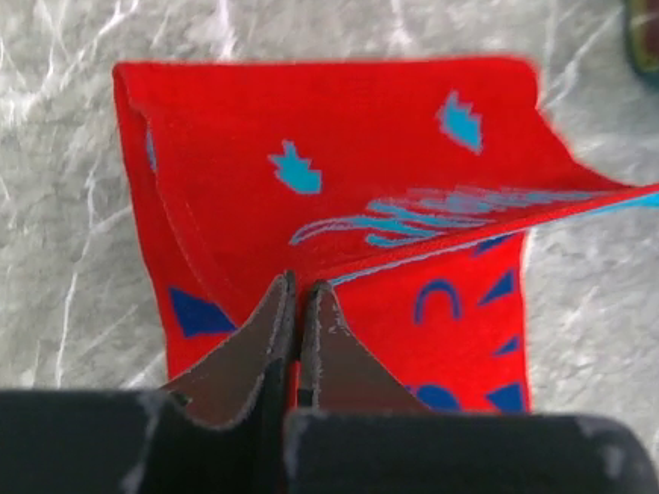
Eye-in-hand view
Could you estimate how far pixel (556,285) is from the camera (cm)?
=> 45 cm.
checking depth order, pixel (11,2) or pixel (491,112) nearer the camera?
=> Pixel (11,2).
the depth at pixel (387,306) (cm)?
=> 37 cm.
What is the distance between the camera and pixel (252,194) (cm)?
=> 30 cm.
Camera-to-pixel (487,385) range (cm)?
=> 41 cm.
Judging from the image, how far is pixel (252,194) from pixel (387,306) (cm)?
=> 12 cm.
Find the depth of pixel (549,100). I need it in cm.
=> 42 cm.
